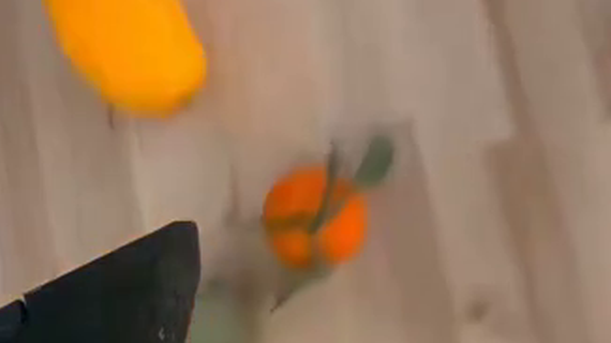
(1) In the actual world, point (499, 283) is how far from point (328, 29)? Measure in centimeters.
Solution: about 14.2 centimeters
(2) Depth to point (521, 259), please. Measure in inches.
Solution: about 10.7 inches
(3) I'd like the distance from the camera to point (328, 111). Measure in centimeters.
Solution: about 28.6 centimeters
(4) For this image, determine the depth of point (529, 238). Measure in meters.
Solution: about 0.271 meters
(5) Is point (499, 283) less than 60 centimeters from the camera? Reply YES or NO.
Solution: YES
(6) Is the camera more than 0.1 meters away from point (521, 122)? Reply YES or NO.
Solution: YES
